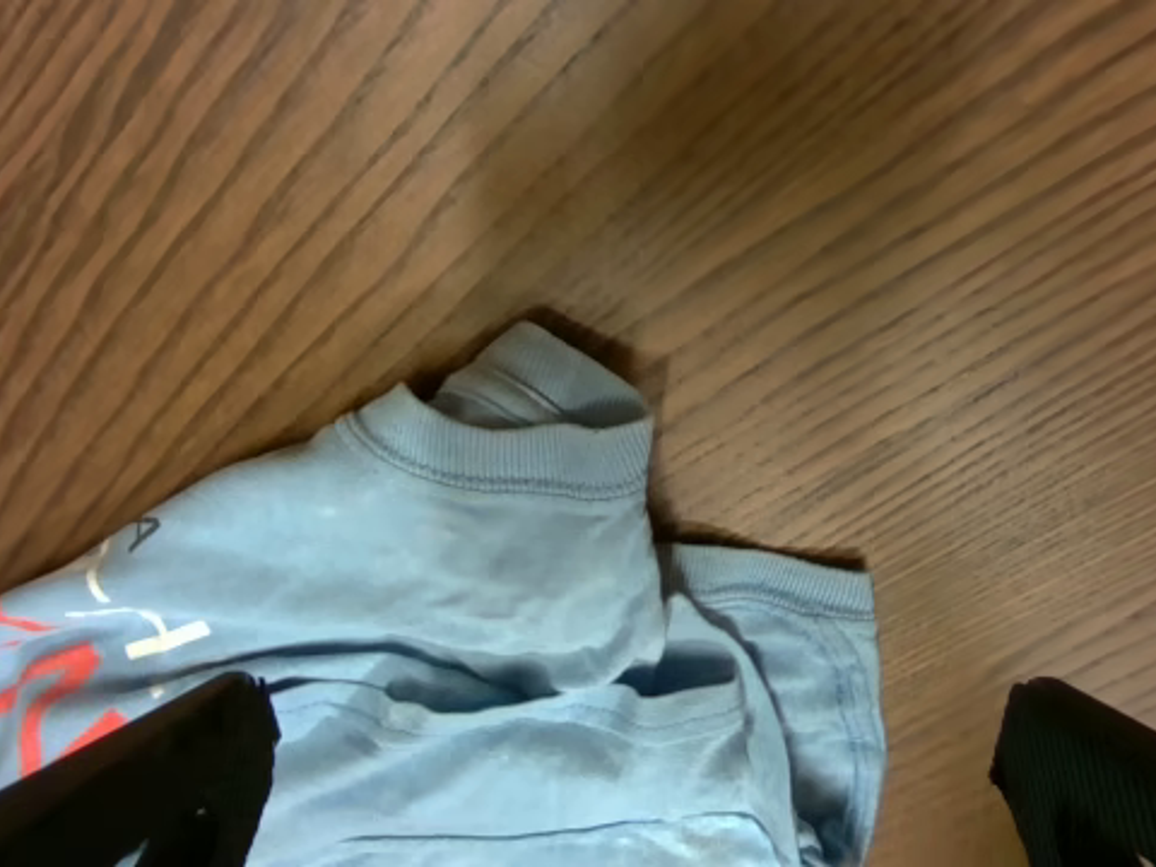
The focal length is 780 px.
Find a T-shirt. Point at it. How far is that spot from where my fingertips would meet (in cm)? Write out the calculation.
Where the fingertips would meet: at (634, 717), depth ≈ 9.5 cm
T-shirt: at (543, 714), depth ≈ 24.1 cm
Ahead = object depth - fingertip depth = 24.1 - 9.5 = 14.6 cm
Right of the fingertips ≈ -2.9 cm
Down from the fingertips ≈ 5.3 cm
Distance = sqrt(ahead^2 + right^2 + down^2) = sqrt(14.6^2 + (-2.9)^2 + 5.3^2) = 15.8 cm
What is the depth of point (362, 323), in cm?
20.3
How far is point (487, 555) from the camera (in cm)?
21.4
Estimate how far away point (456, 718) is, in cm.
24.0
